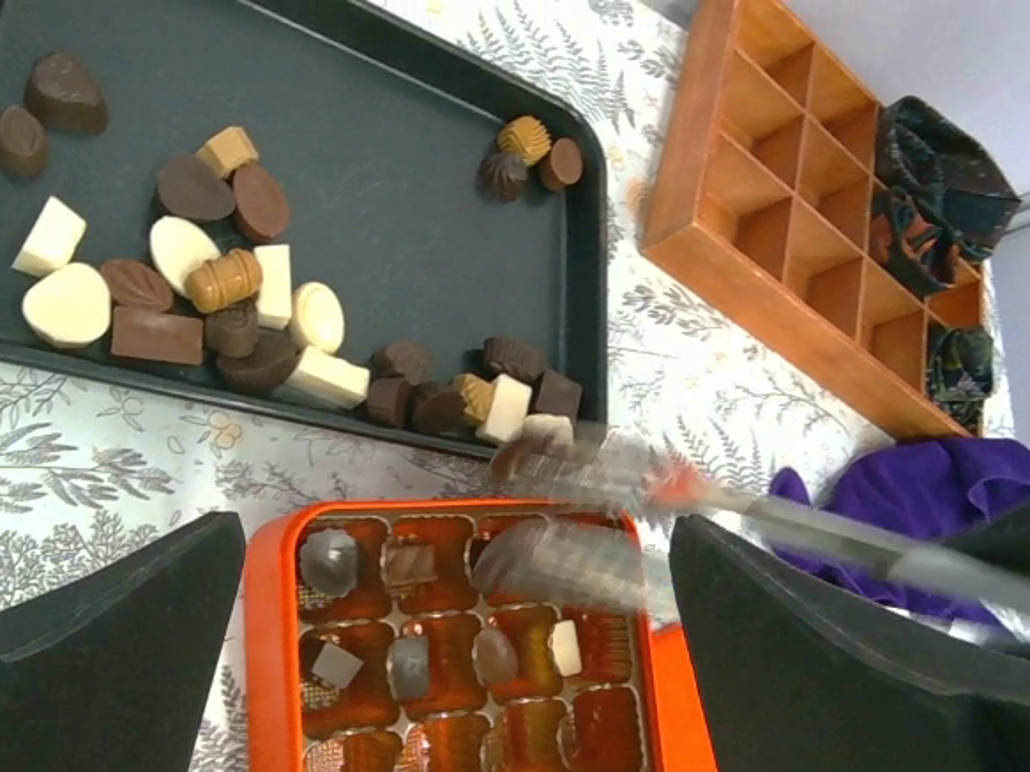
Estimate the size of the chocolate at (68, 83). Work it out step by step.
True size ≈ 3.1 cm
Edges: (63, 129), (71, 57)
Size in the image = sqrt((71 - 63)^2 + (129 - 57)^2) = 72 px
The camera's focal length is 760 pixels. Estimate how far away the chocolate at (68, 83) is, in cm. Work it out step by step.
Depth = focal length * true size / size in the image = 760 * 3.1 / 72 = 32.7 cm
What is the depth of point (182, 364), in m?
0.328
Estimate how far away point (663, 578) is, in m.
0.207
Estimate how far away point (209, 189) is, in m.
0.346
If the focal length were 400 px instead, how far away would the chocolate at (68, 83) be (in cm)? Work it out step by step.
Depth = focal length * true size / size in the image = 400 * 3.1 / 72 = 17.2 cm
